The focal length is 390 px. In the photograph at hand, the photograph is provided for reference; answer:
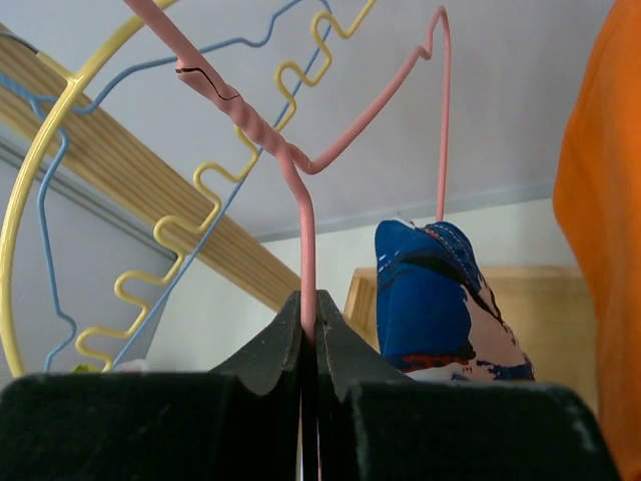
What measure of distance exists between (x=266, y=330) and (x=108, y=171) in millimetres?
232

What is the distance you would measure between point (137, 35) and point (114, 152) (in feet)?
1.00

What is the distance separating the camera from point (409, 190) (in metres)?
0.65

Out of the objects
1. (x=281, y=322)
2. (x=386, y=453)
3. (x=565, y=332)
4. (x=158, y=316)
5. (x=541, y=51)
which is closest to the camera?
(x=386, y=453)

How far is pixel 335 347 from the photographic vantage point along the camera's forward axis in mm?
89

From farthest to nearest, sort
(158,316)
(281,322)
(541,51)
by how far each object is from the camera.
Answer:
(158,316), (541,51), (281,322)

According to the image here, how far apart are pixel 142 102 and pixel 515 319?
1.995ft

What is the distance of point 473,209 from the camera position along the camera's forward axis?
61.3cm

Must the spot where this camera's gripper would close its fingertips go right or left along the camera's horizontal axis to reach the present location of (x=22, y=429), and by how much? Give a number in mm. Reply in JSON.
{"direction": "left", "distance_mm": 20}

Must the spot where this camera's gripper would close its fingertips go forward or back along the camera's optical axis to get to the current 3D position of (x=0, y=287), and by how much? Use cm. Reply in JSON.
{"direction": "forward", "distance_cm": 6.8}

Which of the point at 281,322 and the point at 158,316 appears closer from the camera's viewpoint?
the point at 281,322

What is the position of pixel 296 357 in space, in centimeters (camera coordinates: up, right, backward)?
(-2.5, -0.5, -8.5)

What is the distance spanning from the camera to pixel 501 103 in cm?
47.6

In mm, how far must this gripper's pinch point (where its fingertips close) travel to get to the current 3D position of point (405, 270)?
62

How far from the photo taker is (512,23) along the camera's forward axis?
0.40 meters

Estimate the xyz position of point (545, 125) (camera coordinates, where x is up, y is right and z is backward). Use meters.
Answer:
(0.149, 0.284, -0.491)

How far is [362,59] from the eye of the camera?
1.515 ft

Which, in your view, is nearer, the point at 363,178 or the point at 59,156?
the point at 59,156

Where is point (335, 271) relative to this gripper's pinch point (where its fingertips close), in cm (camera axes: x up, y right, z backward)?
(-2.8, 2.9, -54.8)

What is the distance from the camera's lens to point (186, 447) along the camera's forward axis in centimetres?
3.0

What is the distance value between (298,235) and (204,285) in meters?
0.25

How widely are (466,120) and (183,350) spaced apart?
2.199ft

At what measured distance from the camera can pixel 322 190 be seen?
0.69 metres

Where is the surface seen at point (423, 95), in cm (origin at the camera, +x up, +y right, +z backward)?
(18.5, 12.8, -48.8)

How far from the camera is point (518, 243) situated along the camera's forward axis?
1.796 ft

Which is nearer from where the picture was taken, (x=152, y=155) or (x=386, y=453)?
(x=386, y=453)

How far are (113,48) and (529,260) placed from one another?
521 millimetres
